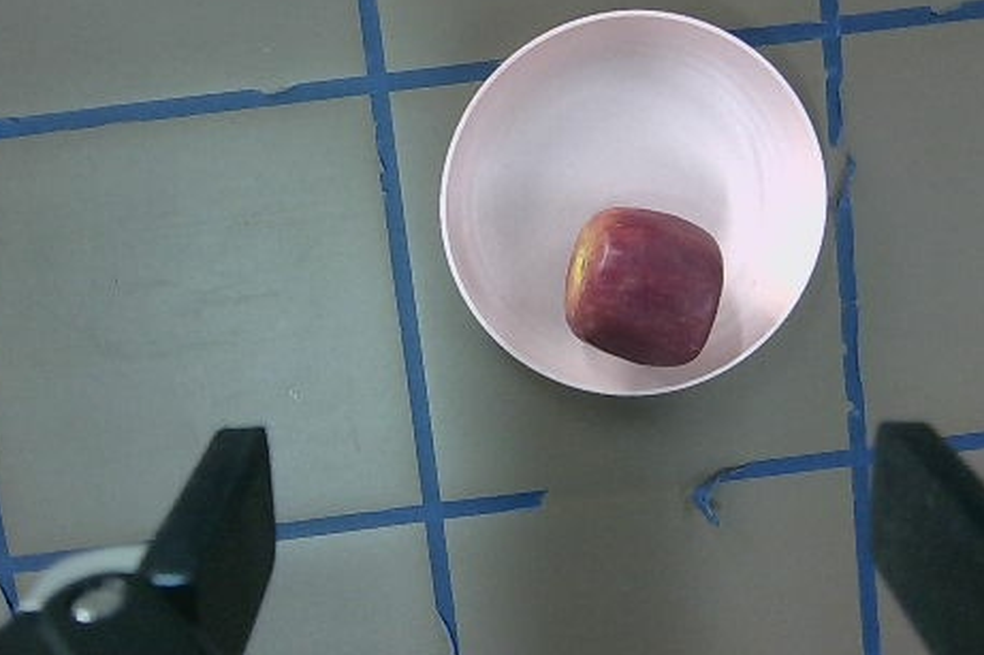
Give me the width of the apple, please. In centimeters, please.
I'd estimate 7.3 cm.
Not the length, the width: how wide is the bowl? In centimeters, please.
My estimate is 19.3 cm.
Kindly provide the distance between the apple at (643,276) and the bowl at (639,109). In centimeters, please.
It comes to 10.2 cm.
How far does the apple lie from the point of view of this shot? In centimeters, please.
I'd estimate 45.6 cm.
